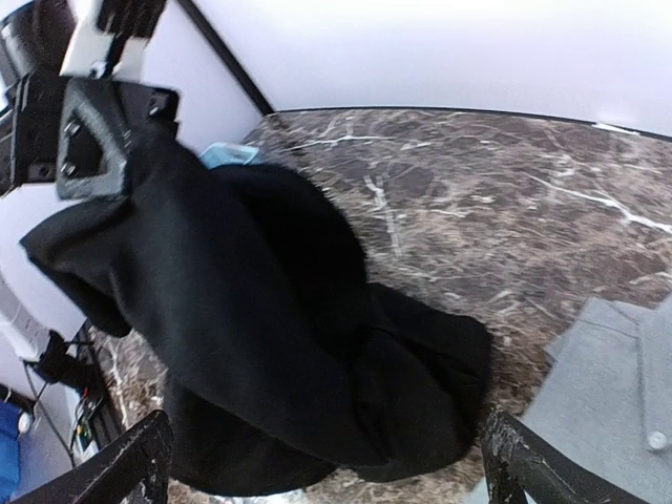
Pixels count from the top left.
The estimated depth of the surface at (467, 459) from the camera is 24.4 centimetres.
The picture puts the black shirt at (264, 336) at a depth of 14.5 centimetres.
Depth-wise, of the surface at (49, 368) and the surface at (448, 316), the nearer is the surface at (448, 316).
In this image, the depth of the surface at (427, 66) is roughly 51.8 centimetres.
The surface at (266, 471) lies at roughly 24.6 centimetres from the camera.
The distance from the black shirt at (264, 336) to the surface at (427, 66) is 53.9 centimetres.
